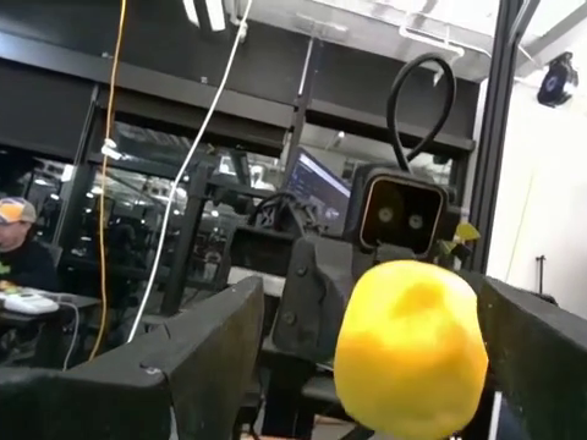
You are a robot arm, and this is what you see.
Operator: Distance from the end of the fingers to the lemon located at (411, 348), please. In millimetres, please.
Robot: 17 millimetres
